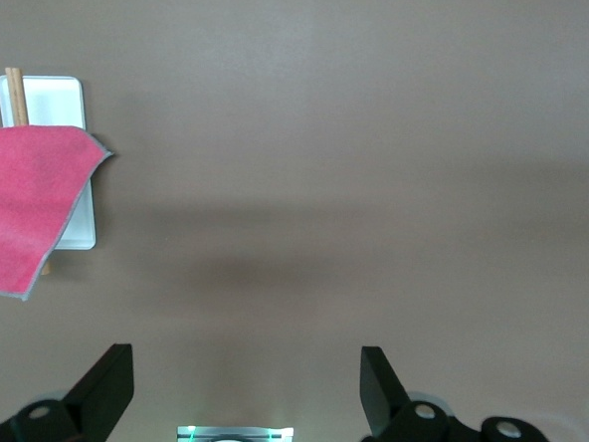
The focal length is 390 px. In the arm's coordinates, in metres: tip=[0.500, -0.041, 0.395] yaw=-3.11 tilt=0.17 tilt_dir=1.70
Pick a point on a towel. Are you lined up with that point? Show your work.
Towel: at (22, 177)
Where the gripper would land: (261, 178)
Gap right in the image ≈ -0.267 m
Gap up in the image ≈ 0.030 m
Image right, in the arm's axes = (cos(yaw), sin(yaw)) = (cos(-3.11), sin(-3.11)) = (-1.000, -0.032)
Image up, in the arm's axes = (-sin(yaw), cos(yaw)) = (0.032, -1.000)
Move = gap right × image right + gap up × image up = -0.267 × (-1.000, -0.032) + 0.030 × (0.032, -1.000) = (0.268, -0.021) m
Target = tip + move = (0.500, -0.041) + (0.268, -0.021) = (0.768, -0.062) m
Length of the move = √(0.268² + (-0.021)²) = 0.269 m
Lined up (within 0.02 m)? 0.269 ≥ 0.02, so no
